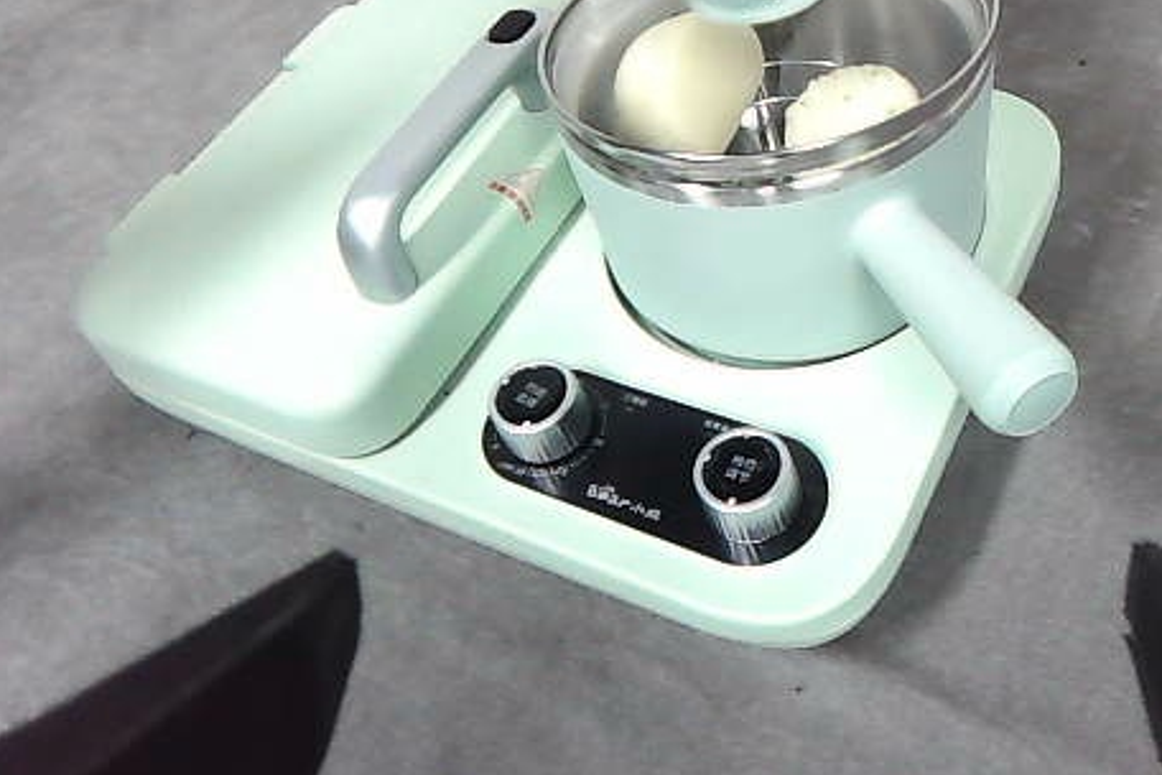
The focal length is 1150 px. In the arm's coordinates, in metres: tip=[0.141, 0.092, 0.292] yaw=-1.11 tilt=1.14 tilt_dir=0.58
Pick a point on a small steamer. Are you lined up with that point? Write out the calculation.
Small steamer: at (773, 253)
Where the gripper would land, going straight down: below the image
Error right in the image ≈ -0.027 m
Error up in the image ≈ 0.202 m
Image right, in the arm's axes = (cos(yaw), sin(yaw)) = (cos(-1.11), sin(-1.11)) = (0.445, -0.896)
Image up, in the arm's axes = (-sin(yaw), cos(yaw)) = (0.896, 0.445)
Move = error right × image right + error up × image up = -0.027 × (0.445, -0.896) + 0.202 × (0.896, 0.445) = (0.169, 0.114) m
Target = tip + move = (0.141, 0.092) + (0.169, 0.114) = (0.310, 0.206) m
Distance to move = √(0.169² + 0.114²) = 0.204 m
Lined up (within 0.02 m)? 0.204 ≥ 0.02, so no
